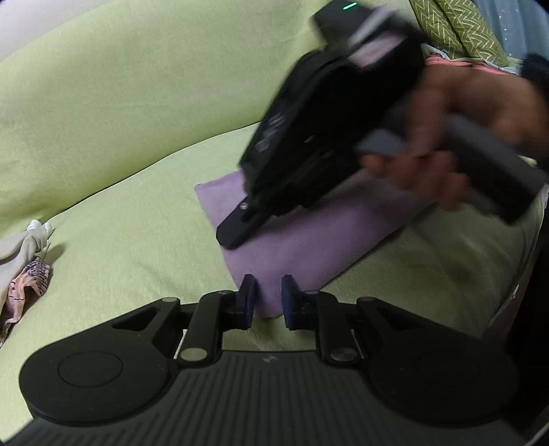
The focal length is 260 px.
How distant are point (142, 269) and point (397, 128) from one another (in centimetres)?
24.8

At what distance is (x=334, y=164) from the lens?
0.478ft

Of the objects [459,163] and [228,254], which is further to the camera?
[228,254]

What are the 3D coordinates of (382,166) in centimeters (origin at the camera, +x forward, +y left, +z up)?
(12.1, -5.9, 2.7)

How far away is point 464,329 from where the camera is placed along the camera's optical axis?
0.11m

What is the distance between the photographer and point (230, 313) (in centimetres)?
9.3

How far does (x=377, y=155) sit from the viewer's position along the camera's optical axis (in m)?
0.12

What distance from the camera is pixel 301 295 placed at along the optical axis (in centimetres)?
10.5

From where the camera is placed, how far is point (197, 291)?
0.19 m

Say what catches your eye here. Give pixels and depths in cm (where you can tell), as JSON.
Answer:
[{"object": "lime-green bedsheet", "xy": [137, 212], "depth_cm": 34.0}, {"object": "single green light", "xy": [349, 6]}]

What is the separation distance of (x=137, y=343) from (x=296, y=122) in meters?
0.11

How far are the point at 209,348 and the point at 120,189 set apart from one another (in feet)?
1.60

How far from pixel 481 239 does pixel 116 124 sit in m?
0.59

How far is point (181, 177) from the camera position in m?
0.40

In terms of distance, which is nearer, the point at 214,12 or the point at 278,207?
the point at 278,207

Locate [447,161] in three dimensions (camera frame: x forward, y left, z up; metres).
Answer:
(0.096, -0.084, 0.027)

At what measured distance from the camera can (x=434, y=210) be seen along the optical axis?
19.9 cm
